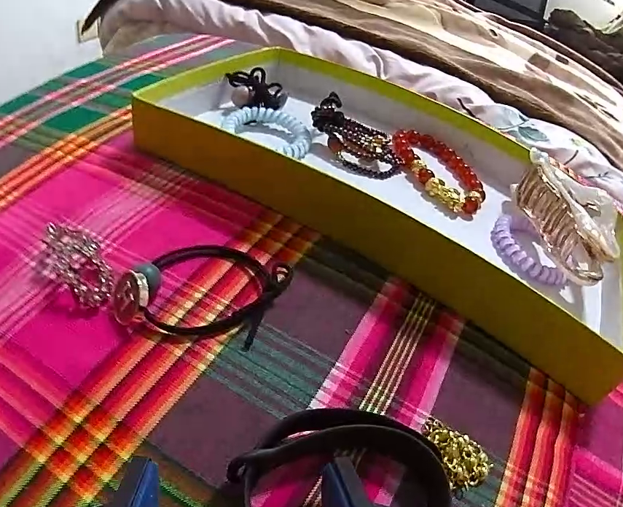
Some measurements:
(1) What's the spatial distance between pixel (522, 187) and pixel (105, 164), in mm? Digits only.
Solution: 241
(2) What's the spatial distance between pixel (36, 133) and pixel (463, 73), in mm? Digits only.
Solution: 622
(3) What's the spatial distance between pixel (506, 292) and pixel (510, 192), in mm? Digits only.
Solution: 138
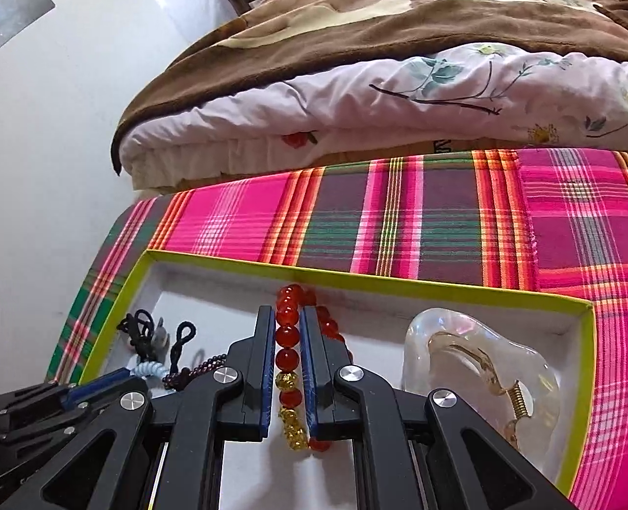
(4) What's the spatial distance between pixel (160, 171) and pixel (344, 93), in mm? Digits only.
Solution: 479
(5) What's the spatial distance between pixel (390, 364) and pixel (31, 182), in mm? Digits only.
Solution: 1398
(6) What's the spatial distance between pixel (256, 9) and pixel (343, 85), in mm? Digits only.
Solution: 682
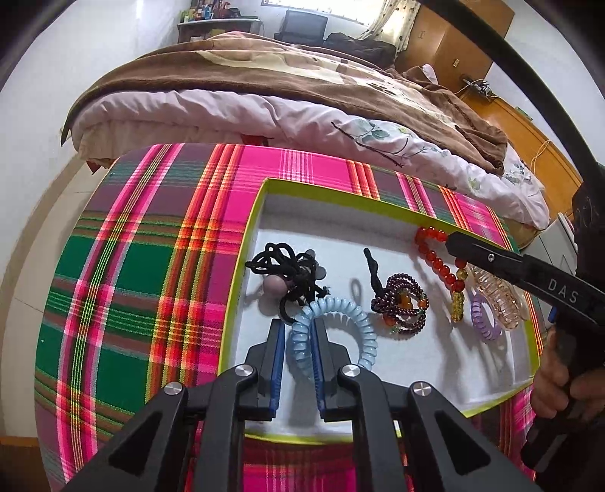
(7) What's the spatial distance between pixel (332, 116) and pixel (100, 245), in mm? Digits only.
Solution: 476
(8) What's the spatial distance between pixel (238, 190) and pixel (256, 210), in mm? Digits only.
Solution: 57
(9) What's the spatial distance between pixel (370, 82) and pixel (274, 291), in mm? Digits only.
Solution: 1111
